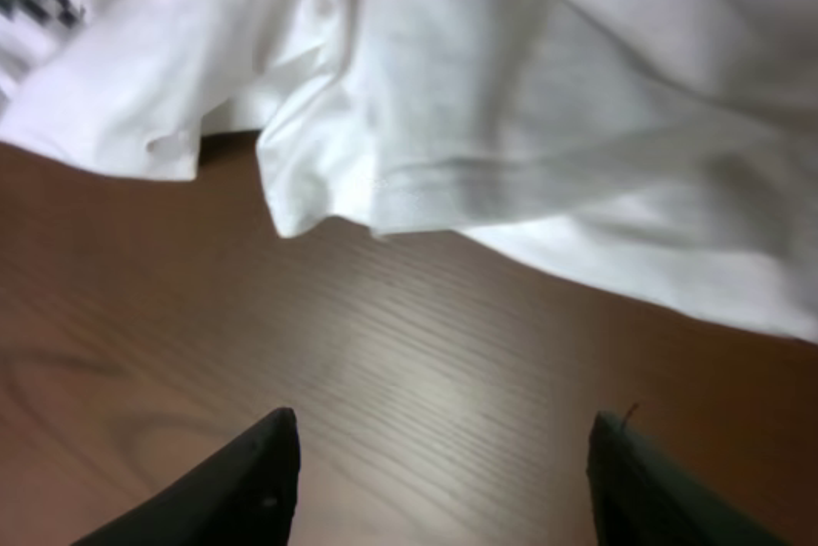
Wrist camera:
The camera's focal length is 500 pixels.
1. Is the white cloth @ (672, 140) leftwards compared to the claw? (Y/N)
N
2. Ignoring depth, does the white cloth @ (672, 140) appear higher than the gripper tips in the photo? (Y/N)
Y
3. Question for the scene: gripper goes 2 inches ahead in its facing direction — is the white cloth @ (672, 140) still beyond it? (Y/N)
Y
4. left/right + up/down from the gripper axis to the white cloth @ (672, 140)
right by 3.2 inches / up by 1.5 inches
